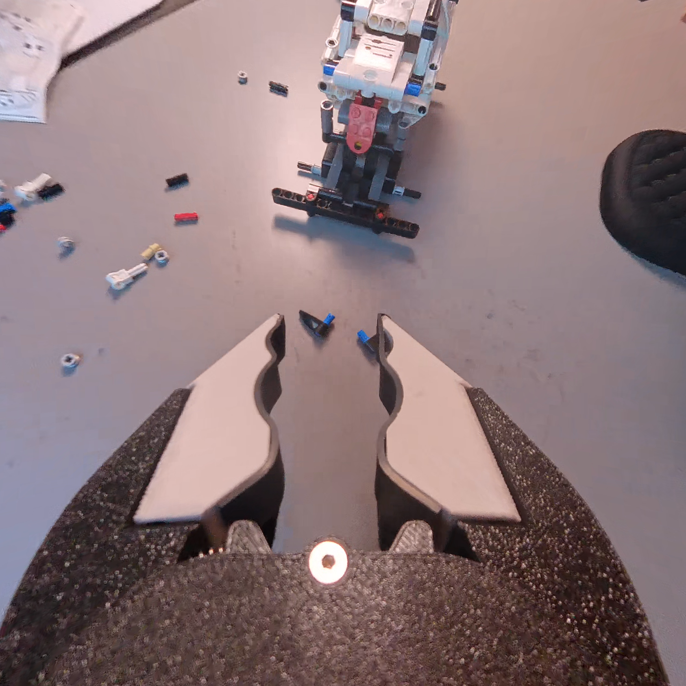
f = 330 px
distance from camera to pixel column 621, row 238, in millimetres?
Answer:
About 248 millimetres
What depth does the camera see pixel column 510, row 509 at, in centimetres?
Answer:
About 6 centimetres
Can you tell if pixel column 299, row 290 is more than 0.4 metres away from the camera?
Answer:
No
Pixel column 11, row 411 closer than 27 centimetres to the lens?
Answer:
Yes
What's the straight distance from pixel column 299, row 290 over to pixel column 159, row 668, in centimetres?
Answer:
About 19 centimetres
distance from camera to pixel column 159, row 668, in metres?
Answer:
About 0.04 metres
